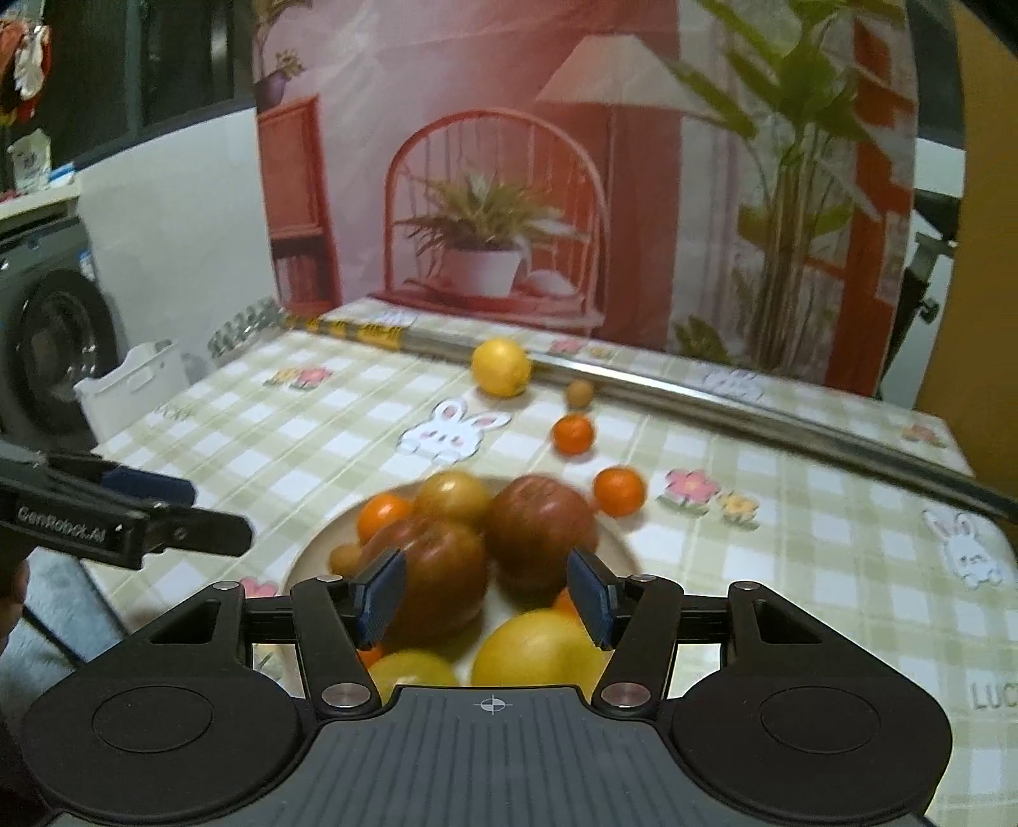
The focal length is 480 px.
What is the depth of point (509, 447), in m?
0.389
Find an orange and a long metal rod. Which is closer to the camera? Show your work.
Orange: at (620, 489), depth ≈ 29.9 cm
Long metal rod: at (754, 423), depth ≈ 37.6 cm
Depths: 29.9 < 37.6
Closer: orange
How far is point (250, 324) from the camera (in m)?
0.680
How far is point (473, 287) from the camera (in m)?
0.819
